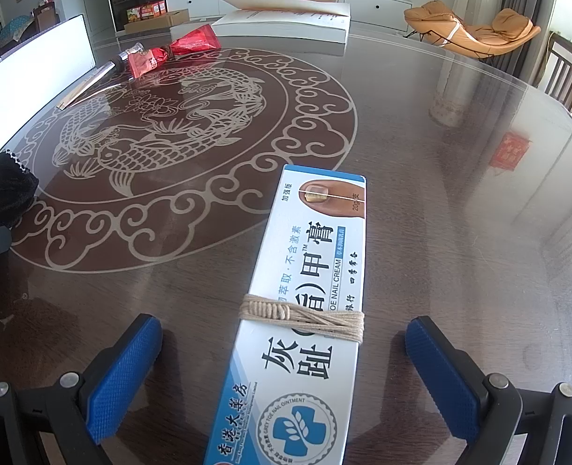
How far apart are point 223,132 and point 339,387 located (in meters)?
0.181

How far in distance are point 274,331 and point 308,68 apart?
0.282m

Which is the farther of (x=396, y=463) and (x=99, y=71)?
(x=99, y=71)

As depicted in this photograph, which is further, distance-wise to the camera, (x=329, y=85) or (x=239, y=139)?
(x=329, y=85)

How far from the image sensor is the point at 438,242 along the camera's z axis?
0.473ft

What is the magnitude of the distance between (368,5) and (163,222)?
2.823 metres

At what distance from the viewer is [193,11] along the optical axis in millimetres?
2244

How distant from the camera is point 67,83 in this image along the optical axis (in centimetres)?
30.0

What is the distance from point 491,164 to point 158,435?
0.916ft

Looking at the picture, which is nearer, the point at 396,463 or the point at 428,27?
the point at 396,463

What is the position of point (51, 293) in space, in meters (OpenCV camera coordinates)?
(-0.131, 0.034, 0.120)

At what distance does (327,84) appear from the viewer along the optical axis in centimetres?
25.2

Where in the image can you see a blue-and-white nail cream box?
(301, 335)

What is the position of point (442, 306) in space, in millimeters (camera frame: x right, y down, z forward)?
(76, 35, 122)

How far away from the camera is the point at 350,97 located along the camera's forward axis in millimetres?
237

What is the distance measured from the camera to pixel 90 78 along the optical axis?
27.1 cm

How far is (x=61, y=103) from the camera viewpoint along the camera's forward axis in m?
0.259

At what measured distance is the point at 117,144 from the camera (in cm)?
19.7
